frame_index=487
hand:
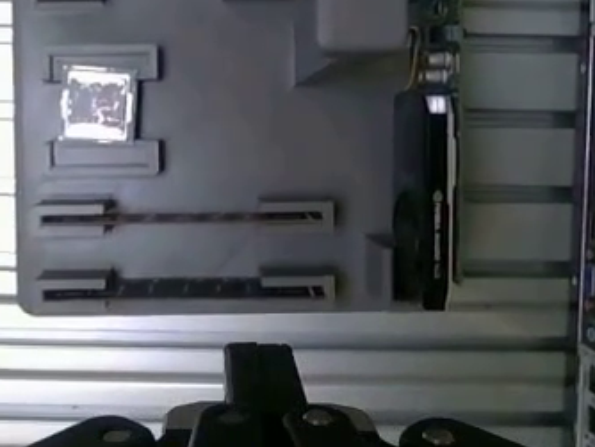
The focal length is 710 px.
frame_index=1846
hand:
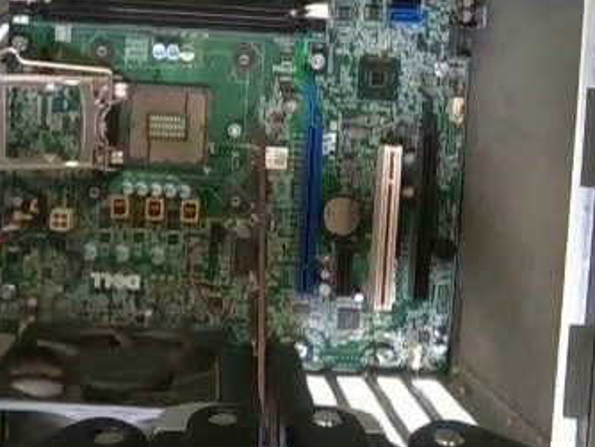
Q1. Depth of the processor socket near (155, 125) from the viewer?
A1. 0.362 meters.

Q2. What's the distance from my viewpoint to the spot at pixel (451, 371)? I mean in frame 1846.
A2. Depth: 0.400 meters.

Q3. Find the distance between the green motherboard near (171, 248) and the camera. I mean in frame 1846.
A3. Depth: 0.374 meters.

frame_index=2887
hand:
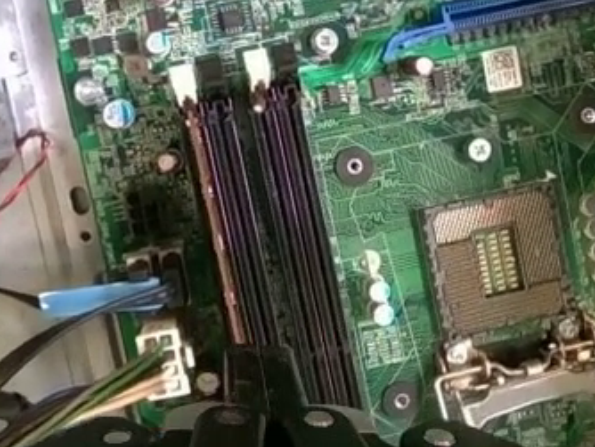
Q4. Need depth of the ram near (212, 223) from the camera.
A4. That's 0.207 meters.

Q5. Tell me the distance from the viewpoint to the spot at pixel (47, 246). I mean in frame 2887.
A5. Around 0.218 meters.

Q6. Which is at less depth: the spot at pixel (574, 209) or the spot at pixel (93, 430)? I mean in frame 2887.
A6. I'd say the spot at pixel (93, 430).

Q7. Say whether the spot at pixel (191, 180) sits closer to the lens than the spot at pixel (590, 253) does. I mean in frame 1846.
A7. no

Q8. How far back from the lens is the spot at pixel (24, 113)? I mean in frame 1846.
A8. It's roughly 0.351 meters from the lens.

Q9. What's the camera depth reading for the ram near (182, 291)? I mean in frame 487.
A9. Roughly 0.356 meters.

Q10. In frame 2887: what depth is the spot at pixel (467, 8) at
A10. The spot at pixel (467, 8) sits about 0.207 meters away.

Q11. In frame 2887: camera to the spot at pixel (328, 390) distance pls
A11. Roughly 0.221 meters.

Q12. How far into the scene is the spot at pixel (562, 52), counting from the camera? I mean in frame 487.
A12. Roughly 0.377 meters from the viewpoint.

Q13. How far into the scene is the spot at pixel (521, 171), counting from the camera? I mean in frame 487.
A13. It's roughly 0.382 meters from the lens.

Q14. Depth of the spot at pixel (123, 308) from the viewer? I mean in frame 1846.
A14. Around 0.376 meters.

